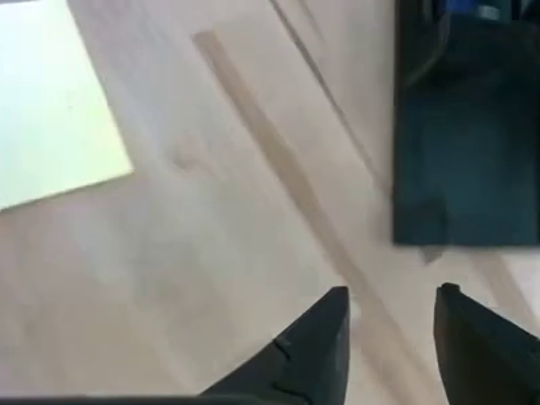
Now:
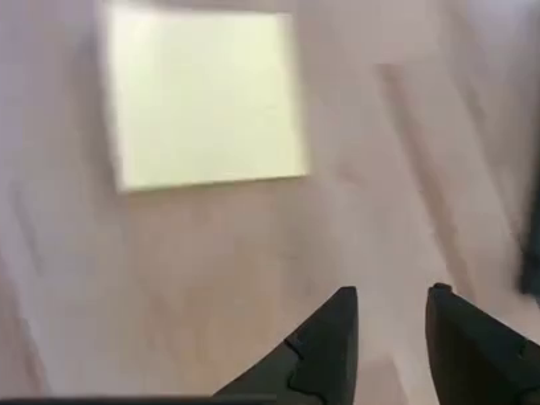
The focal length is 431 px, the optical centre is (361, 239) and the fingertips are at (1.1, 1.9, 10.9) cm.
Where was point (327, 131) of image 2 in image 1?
[150, 118]
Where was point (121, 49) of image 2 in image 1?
out of view
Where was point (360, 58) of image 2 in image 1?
[175, 29]
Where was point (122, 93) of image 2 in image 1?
out of view
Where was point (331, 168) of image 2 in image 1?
[163, 157]
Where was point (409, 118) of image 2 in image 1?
[243, 85]
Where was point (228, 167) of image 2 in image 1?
[34, 181]
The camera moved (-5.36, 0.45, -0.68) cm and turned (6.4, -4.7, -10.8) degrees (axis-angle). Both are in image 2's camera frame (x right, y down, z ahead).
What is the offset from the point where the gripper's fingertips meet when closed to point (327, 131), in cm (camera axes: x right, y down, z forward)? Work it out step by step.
In image 1: (150, 118)
Lens distortion: small
With the camera's turn undone = (150, 118) rotated by (-6.4, 4.7, 10.8) degrees = (217, 140)
Parallax in x = 217 - 327 = -110 px
Pixels from centre = 217 - 361 = -144 px
Depth = (focal length × move right - pixels from centre × move ahead) / parallax = (431 × (-5.36) - (-144) × (-0.68)) / (-110) = (-2310.16 - 97.92) / (-110) = -2408.08 / (-110) = 21.9 cm
Right of the camera = (x - centre x) × depth / focal length = (327 - 361) × 21.9 / 431 = -1.7 cm
Down from the camera = (y - centre y) × depth / focal length = (131 - 239) × 21.9 / 431 = -5.5 cm
From the fingertips = (right, down, depth) - fingertips = (-1.7, -5.5, 21.9) - (1.1, 1.9, 10.9) = (-2.8, -7.4, 11.0) cm
Would the fingertips close on that exact spot? no
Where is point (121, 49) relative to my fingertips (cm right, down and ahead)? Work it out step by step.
In image 1: out of view, so can't triangulate
Depth ≈ 18.1 cm
Right of the camera ≈ -10.2 cm
Down from the camera ≈ -8.1 cm
From the fingertips = (right, down, depth) - fingertips = (-10.2, -8.1, 18.1) - (1.1, 1.9, 10.9) = (-11.3, -10.0, 7.2) cm
Would the fingertips close on that exact spot? no
